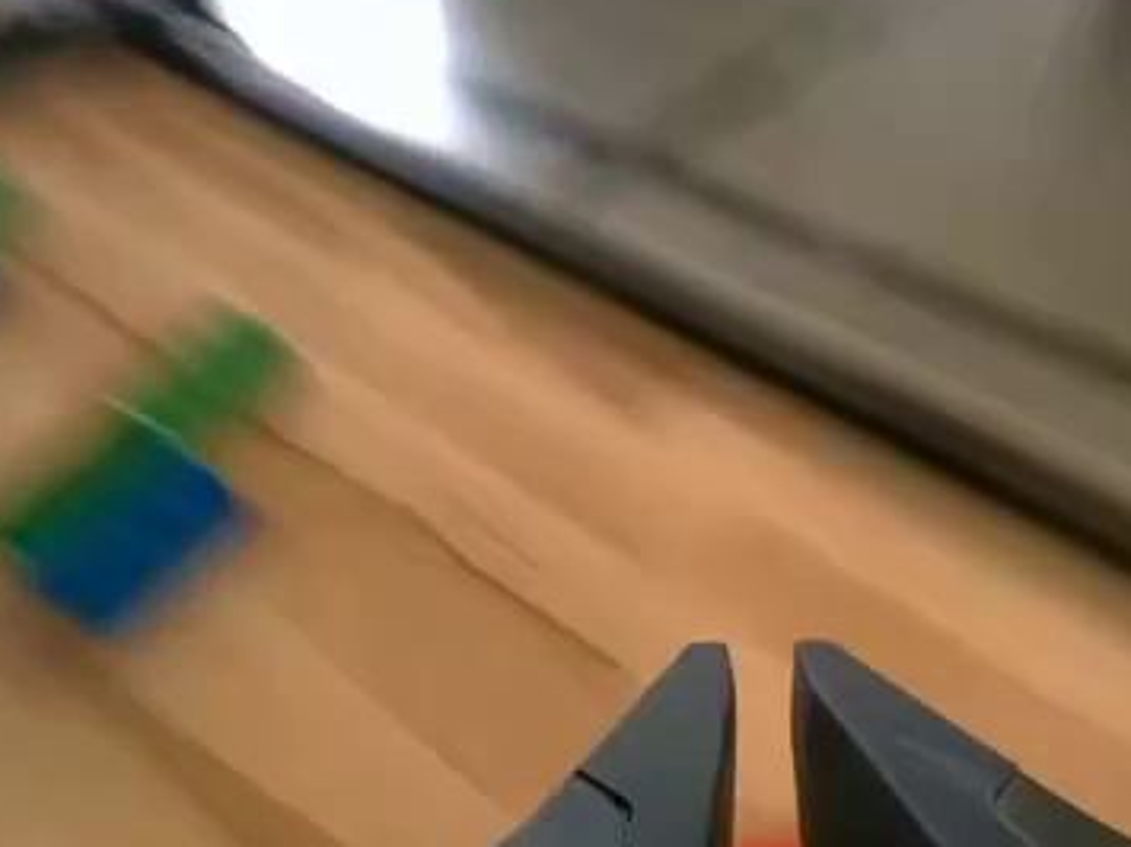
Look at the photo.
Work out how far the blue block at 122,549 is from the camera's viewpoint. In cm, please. Relative to the camera, the blue block at 122,549 sits at a depth of 32.3 cm.
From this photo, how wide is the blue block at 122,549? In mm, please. To grasp the blue block at 122,549, the gripper must open about 32 mm.
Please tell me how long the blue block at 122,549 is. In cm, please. A ruler laid along the blue block at 122,549 would read about 6.0 cm.
